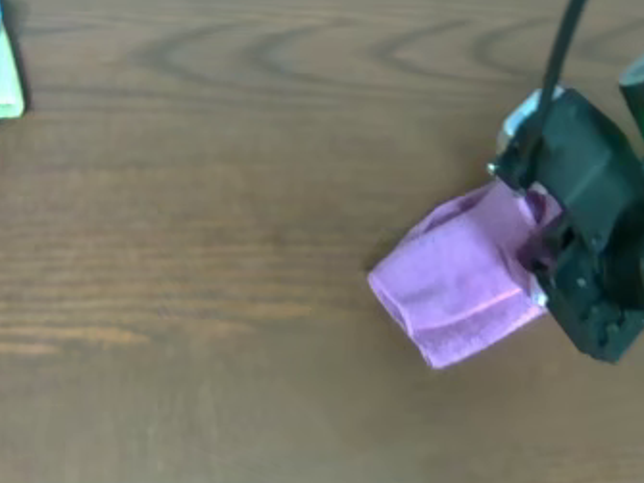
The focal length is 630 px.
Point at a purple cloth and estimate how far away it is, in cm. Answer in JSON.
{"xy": [448, 283], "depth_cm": 45.0}
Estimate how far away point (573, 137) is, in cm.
30.2
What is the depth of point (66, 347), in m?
0.430
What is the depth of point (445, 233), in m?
0.460
